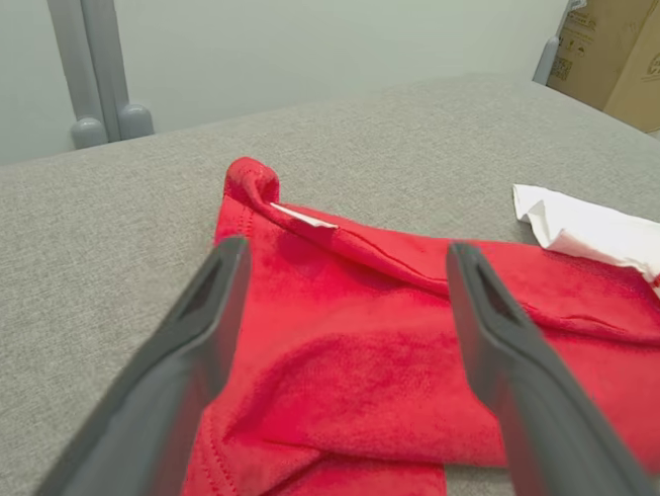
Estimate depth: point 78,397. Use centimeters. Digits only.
19.2
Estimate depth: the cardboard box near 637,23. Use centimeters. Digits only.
95.1
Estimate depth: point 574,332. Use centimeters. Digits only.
23.6
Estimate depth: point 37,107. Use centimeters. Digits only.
57.3
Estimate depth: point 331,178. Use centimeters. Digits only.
32.6
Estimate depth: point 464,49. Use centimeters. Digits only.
92.7
